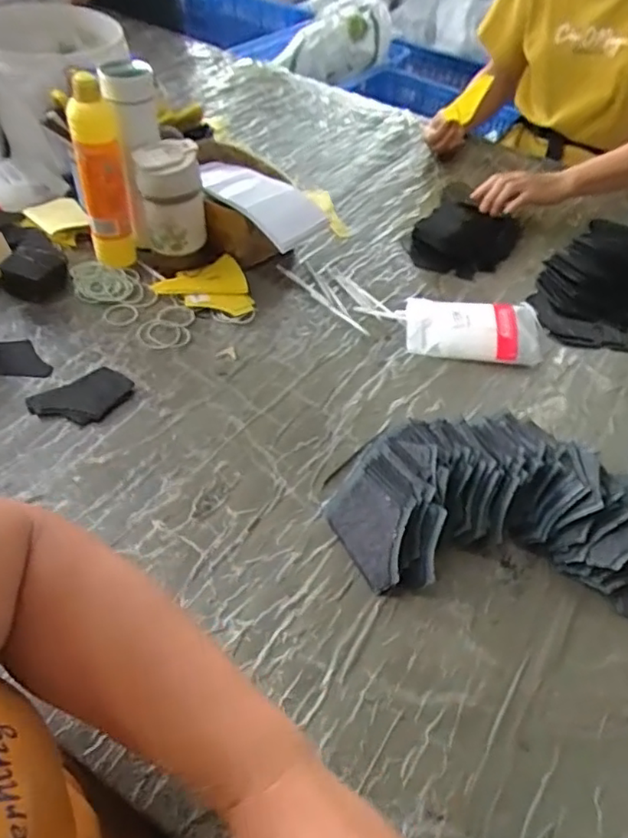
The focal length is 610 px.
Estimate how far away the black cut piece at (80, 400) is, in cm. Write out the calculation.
Opposite edges: (39, 417), (130, 379)
Real size ≈ 11.2 cm
Apparent size = sqrt((130 - 39)^2 + (417 - 379)^2) = 99 px
Depth = focal length * real size / apparent size = 610 * 11.2 / 99 = 69.0 cm
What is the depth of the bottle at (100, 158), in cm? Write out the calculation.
Opposite edges: (83, 70), (122, 269)
Real size ≈ 25.6 cm
Apparent size = sqrt((122 - 83)^2 + (269 - 70)^2) = 203 px
Depth = focal length * real size / apparent size = 610 * 25.6 / 203 = 76.9 cm
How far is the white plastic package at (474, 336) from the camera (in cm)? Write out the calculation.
Opposite edges: (405, 328), (543, 336)
Real size ≈ 18.5 cm
Apparent size = sqrt((543 - 405)^2 + (336 - 328)^2) = 138 px
Depth = focal length * real size / apparent size = 610 * 18.5 / 138 = 81.8 cm
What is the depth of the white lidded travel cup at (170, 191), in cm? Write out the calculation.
Opposite edges: (165, 140), (174, 257)
Real size ≈ 15.6 cm
Apparent size = sqrt((174 - 165)^2 + (257 - 140)^2) = 117 px
Depth = focal length * real size / apparent size = 610 * 15.6 / 117 = 81.3 cm
